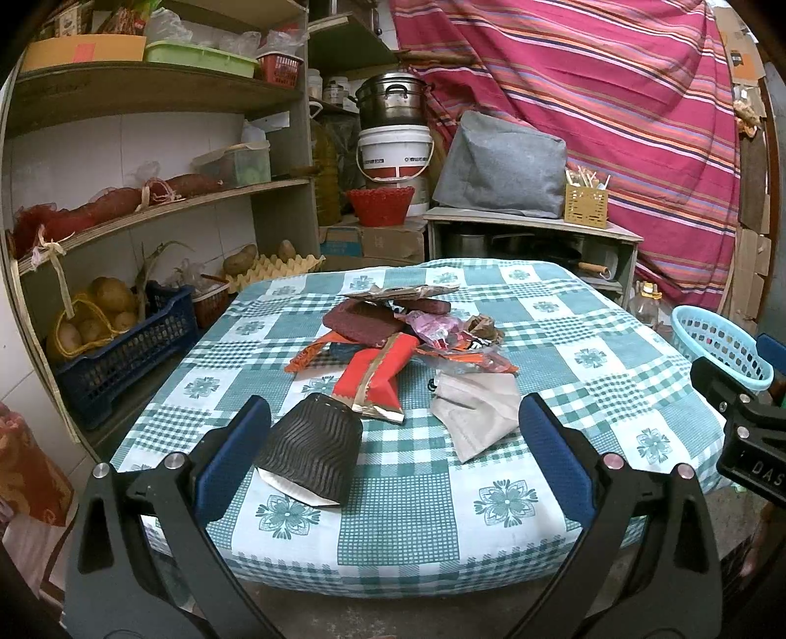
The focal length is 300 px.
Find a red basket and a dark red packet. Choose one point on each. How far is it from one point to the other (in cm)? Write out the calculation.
Red basket: pixel (381, 204), depth ≈ 93.2 cm
Dark red packet: pixel (361, 320), depth ≈ 33.9 cm
Offset across the image ≈ 35.5 cm
Depth offset = 93.2 - 33.9 = 59.3 cm
Total distance = sqrt(offset across the image^2 + depth offset^2) = sqrt(35.5^2 + 59.3^2) = 69.1 cm
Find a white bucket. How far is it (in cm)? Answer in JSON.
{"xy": [396, 153], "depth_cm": 102.5}
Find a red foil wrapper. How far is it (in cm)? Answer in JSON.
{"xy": [378, 379], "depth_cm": 26.9}
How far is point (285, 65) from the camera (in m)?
0.610
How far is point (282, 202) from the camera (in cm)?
91.8
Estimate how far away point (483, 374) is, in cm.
28.8
